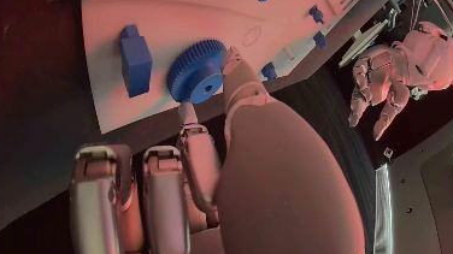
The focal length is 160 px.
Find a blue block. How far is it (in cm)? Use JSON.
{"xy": [134, 59], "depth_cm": 6.4}
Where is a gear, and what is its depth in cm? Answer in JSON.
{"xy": [196, 71], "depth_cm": 12.4}
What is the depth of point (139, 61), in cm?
6.5
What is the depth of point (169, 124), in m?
0.216
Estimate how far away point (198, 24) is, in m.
0.100
